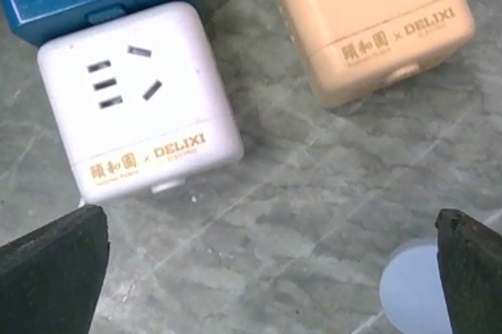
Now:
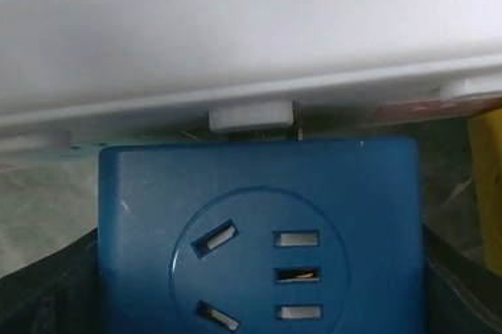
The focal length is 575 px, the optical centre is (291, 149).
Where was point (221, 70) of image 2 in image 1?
out of view
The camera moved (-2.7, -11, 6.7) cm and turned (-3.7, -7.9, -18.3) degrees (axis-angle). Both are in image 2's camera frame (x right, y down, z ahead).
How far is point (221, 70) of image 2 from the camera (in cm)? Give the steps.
In image 1: out of view, so can't triangulate
Depth by eye ≈ 8.4 cm
